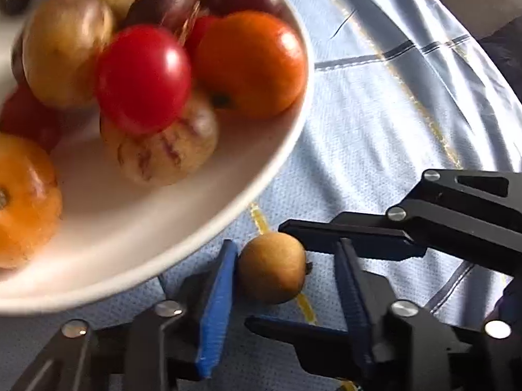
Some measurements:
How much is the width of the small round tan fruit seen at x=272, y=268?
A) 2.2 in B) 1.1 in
B)
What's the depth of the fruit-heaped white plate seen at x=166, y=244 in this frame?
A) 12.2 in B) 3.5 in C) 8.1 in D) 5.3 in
B)
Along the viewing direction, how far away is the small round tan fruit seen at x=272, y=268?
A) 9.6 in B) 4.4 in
B)
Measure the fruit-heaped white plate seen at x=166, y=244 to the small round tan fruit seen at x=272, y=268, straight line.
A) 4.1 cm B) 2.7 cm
A)
